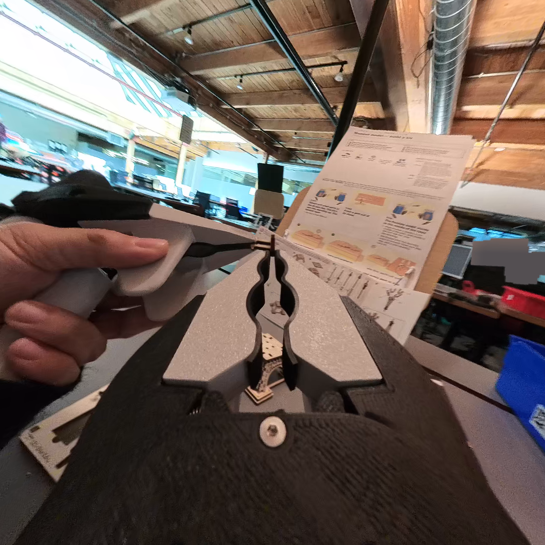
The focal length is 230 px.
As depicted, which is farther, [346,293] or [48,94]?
[48,94]

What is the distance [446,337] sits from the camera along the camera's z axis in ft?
5.430

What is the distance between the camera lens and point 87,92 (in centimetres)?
455.8

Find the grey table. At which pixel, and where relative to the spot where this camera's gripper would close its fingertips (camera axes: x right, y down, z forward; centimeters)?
(484, 436), offset (27.0, 22.3, 13.9)

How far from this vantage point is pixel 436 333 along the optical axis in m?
2.517

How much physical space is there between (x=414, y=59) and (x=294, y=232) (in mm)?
3222

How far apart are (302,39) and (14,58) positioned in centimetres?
482.3

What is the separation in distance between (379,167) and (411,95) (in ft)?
12.031

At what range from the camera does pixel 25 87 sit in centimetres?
410.3

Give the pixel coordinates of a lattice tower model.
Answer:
(267,374)

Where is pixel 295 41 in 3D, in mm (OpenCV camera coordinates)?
(335, -3342, 3313)

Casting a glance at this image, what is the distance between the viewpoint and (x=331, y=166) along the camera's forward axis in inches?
22.86

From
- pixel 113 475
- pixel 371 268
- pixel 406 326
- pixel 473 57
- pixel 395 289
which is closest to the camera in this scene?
pixel 113 475

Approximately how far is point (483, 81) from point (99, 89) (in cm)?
669.2

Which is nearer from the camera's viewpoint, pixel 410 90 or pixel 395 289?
pixel 395 289

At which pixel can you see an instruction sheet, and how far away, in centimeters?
(380, 212), 48.0 centimeters

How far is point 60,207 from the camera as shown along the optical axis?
0.124 metres

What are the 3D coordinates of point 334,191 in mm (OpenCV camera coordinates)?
(146, -192, 542)

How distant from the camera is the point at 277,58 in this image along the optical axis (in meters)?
3.483

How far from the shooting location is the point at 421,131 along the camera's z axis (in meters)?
3.860
